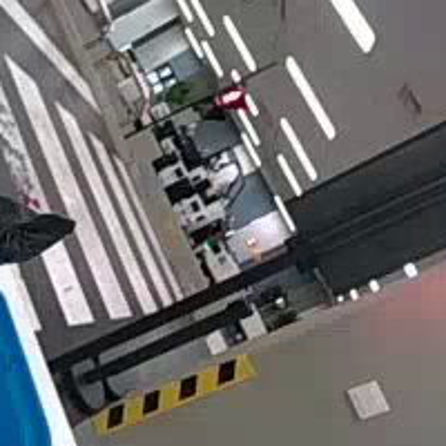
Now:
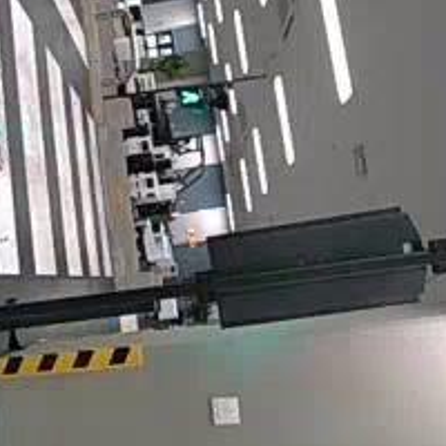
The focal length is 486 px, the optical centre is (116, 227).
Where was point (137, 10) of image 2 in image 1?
[130, 52]
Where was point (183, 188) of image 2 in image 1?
[230, 203]
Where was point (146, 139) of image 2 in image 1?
[177, 166]
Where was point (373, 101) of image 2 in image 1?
[401, 35]
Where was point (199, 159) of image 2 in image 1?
[236, 171]
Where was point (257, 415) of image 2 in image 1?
[406, 397]
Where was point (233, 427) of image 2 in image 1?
[381, 416]
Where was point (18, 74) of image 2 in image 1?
[37, 132]
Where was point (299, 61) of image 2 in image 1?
[306, 31]
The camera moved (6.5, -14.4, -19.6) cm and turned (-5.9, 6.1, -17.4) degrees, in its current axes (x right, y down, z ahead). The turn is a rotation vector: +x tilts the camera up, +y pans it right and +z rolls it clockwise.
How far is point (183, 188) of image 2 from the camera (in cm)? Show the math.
Match in image 1: (230, 203)
Lens distortion: small
Without the rotation = (230, 203) rotated by (5.9, -6.1, 17.4) degrees = (187, 181)
Disparity in y = 181 - 188 = -7 px, too small to triangulate
Depth ≈ 820.6 cm
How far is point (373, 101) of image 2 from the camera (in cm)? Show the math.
Match in image 1: (401, 35)
Lens distortion: small
Without the rotation = (401, 35) rotated by (5.9, -6.1, 17.4) degrees = (394, 75)
Disparity in y = 75 - 101 = -26 px
Pixels from centre = 75 - 227 = -152 px
Depth = (focal length · move down - pixels from centre · move ahead) / disparity = (486 · (-14.4) - (-152) · (-19.6)) / (-26) = (-6998.4 - 2979.2) / (-26) = -9977.6 / (-26) = 383.8 cm
